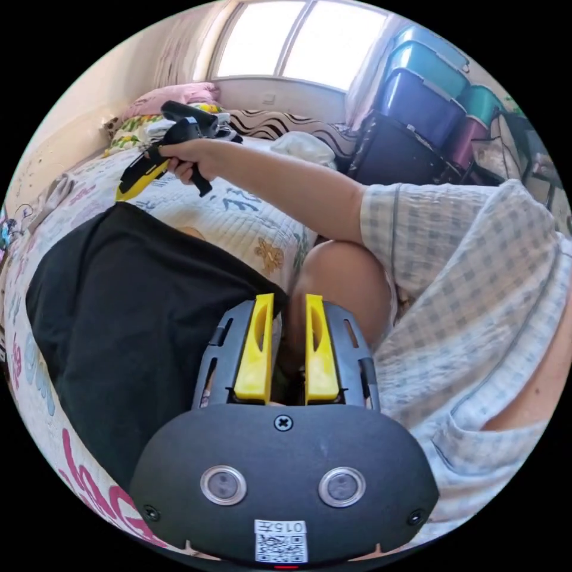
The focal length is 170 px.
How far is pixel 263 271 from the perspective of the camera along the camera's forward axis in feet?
0.725

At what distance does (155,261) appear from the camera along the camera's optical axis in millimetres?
162

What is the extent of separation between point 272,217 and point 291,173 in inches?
4.16

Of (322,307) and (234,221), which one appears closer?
(322,307)

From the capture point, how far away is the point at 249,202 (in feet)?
0.934

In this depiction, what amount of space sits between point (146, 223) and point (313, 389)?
272 mm

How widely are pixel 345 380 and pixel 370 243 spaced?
0.188 metres

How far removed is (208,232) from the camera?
0.220m

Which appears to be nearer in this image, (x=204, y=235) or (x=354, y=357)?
(x=354, y=357)

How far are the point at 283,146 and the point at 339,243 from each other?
0.525 m

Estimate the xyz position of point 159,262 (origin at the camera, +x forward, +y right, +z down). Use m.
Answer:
(0.163, -0.155, -0.035)

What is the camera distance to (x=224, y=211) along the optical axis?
0.258 m

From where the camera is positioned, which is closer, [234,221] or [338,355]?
[338,355]

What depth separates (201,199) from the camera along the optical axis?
0.876 feet

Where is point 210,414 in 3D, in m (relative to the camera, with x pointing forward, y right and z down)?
(0.045, -0.027, 0.043)

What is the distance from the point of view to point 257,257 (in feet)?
0.737

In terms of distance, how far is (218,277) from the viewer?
6.96 inches

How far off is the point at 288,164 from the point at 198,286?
190 millimetres

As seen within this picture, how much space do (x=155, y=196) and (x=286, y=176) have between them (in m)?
0.287

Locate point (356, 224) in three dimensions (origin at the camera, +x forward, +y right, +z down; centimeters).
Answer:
(19.8, 8.8, -8.8)

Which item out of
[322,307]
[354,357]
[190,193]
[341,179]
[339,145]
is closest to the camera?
[354,357]

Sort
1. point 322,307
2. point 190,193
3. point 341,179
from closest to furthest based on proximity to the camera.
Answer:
1. point 322,307
2. point 341,179
3. point 190,193

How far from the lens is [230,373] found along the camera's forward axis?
66mm
